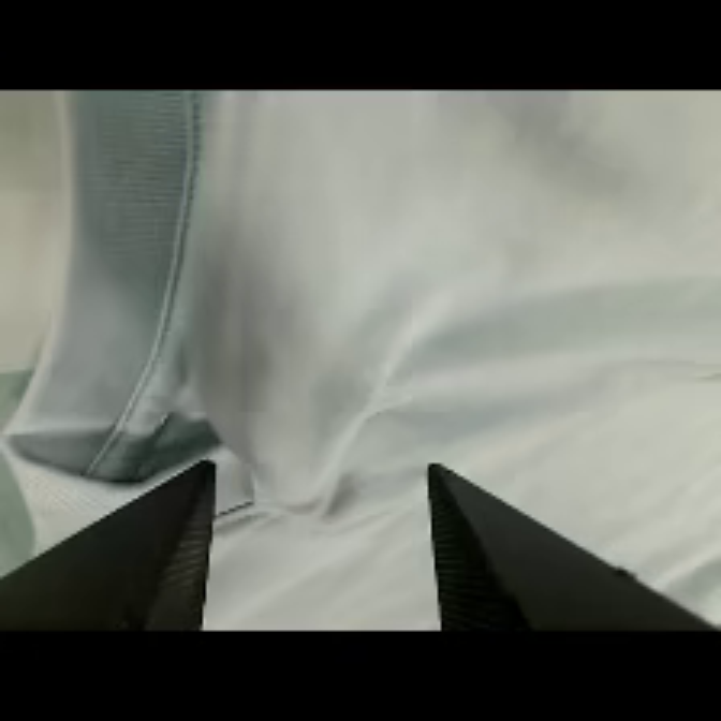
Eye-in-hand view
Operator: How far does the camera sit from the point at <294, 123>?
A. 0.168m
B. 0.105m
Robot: A
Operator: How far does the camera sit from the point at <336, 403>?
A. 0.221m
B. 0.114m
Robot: A
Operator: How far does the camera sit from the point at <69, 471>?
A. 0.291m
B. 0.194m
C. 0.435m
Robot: B
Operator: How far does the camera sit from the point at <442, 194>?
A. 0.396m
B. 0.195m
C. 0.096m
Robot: B
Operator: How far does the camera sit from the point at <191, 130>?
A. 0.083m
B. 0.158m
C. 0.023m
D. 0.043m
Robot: B
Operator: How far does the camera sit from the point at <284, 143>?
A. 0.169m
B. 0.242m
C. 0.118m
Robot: A
